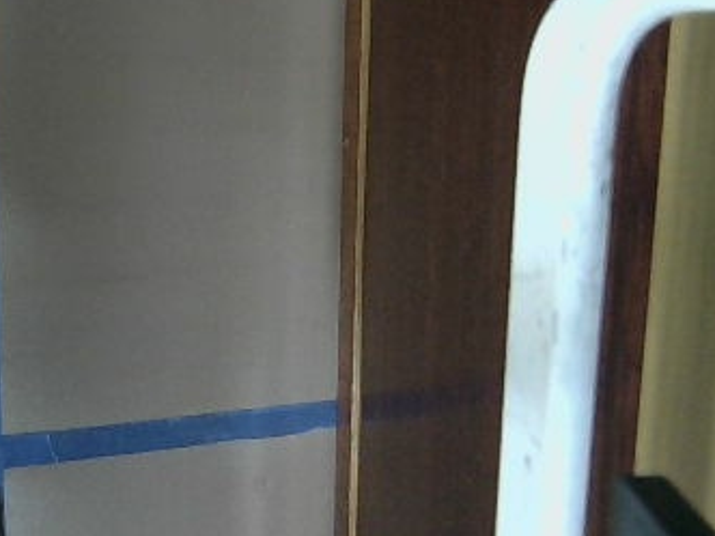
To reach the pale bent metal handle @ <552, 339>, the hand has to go right.
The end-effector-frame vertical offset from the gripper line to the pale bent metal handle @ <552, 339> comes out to 3 centimetres up.
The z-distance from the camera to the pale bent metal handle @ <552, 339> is 14 centimetres.
